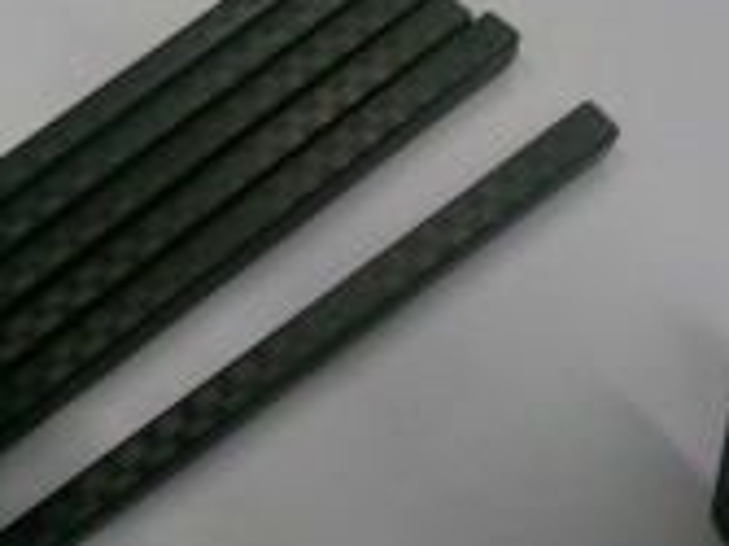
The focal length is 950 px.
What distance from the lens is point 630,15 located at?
139 mm

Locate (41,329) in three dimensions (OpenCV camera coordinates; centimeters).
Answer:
(-3.7, 0.6, 10.5)

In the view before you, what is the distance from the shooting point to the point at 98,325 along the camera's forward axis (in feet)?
0.350

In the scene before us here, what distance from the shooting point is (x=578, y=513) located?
0.106 m

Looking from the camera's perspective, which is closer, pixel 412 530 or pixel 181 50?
pixel 412 530

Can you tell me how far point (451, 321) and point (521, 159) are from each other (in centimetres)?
2.4

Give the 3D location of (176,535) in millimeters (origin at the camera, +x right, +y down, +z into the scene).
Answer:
(-20, 28, 100)

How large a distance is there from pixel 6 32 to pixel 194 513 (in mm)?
72

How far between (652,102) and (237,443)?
2.85 inches

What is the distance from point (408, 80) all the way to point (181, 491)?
6.0 cm

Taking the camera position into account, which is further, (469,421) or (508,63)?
(508,63)

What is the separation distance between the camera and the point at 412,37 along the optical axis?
5.04 inches

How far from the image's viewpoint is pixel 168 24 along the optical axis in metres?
0.131

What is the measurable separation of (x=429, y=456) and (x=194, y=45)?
0.199 ft

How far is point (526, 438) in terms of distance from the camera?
10.9 centimetres

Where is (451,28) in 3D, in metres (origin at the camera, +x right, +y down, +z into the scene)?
(0.011, -0.032, 0.129)

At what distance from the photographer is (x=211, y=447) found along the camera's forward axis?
4.11 inches

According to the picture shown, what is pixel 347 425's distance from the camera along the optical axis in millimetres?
108

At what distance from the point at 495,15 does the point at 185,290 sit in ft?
0.185

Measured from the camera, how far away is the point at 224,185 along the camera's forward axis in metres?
0.117
